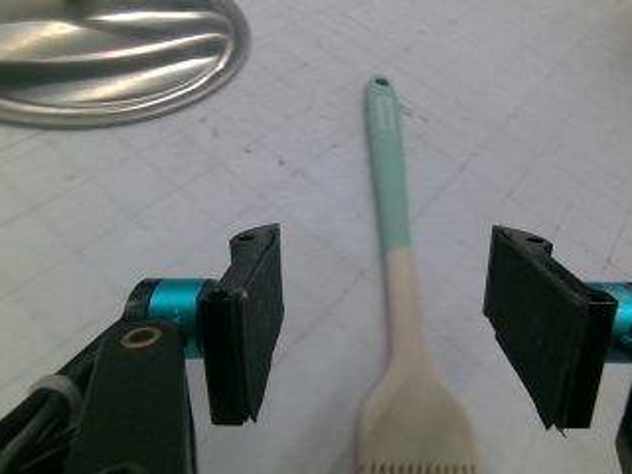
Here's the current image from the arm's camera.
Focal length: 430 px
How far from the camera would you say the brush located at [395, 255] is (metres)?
Roughly 0.154 m from the viewpoint.
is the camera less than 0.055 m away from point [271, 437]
No.
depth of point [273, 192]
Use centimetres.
Estimated at 16.6 cm.
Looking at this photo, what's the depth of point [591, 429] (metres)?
About 0.128 m from the camera.
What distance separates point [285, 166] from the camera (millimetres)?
I'd estimate 175 mm.
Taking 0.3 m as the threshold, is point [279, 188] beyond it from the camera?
No.
